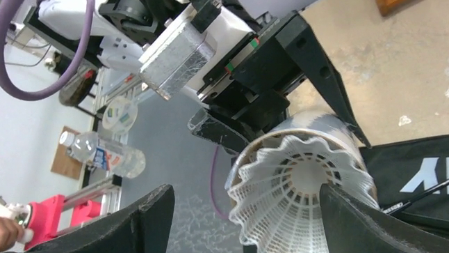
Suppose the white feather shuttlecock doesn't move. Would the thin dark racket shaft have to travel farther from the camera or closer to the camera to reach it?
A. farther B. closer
B
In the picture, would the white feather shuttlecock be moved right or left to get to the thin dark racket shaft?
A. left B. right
B
